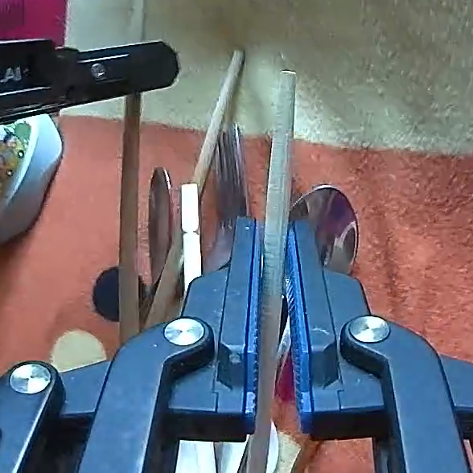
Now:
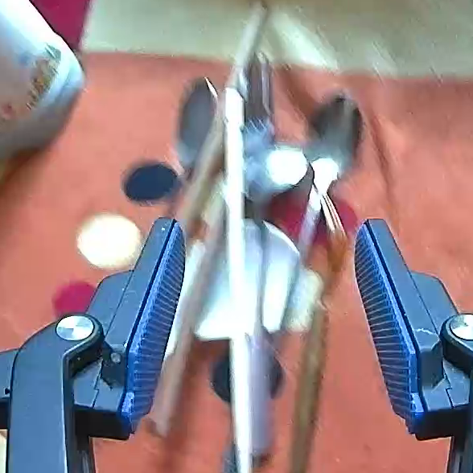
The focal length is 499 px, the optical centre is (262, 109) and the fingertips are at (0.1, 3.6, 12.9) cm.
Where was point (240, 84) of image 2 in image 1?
[210, 162]
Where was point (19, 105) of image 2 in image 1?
out of view
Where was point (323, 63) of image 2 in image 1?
[317, 135]
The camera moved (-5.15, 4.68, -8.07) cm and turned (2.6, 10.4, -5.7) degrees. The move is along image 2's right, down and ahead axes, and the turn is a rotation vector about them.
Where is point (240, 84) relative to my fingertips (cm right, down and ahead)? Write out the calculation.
In image 1: (210, 162)
Lens distortion: small
With the camera's turn undone = (210, 162) rotated by (-2.6, -10.4, 5.7) degrees = (109, 177)
Disparity in x = 109 − 240 = -131 px
Pixels from centre = 109 − 262 = -153 px
Depth = (focal length × move right − pixels from centre × move ahead) / disparity = (499 × (-5.15) − (-153) × (-8.07)) / (-131) = (-2569.85 − 1234.71) / (-131) = -3804.56 / (-131) = 29.0 cm
Right of the camera = (x − centre x) × depth / focal length = (240 − 262) × 29.0 / 499 = -1.3 cm
Down from the camera = (y − centre y) × depth / focal length = (84 − 109) × 29.0 / 499 = -1.5 cm
Offset = (right, down, depth) − fingertips = (-1.3, -1.5, 29.0) − (0.1, 3.6, 12.9) = (-1.4, -5.1, 16.1) cm
Between the fingers? no
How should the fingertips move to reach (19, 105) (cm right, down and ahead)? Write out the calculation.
In image 1: out of view, so can't triangulate
Estimated depth ≈ 30.2 cm
Right of the camera ≈ -16.0 cm
Down from the camera ≈ -0.2 cm
Offset = (right, down, depth) − fingertips = (-16.0, -0.2, 30.2) − (0.1, 3.6, 12.9) = (-16.1, -3.8, 17.3) cm
Between the fingers? no
